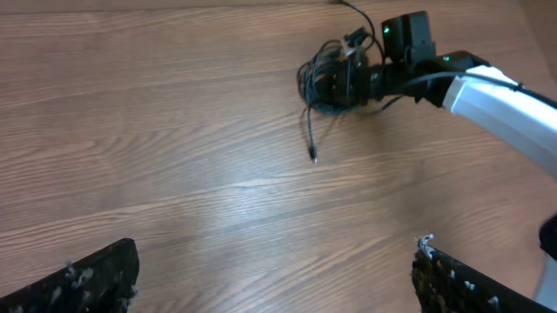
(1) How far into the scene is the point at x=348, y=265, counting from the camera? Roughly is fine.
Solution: 53 cm
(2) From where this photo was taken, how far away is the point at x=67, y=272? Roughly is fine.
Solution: 7 cm
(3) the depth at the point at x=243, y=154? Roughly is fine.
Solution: 53 cm
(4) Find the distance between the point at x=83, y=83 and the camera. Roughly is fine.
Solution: 50 cm
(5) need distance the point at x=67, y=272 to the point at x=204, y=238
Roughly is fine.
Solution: 44 cm
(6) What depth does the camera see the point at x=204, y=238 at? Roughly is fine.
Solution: 48 cm
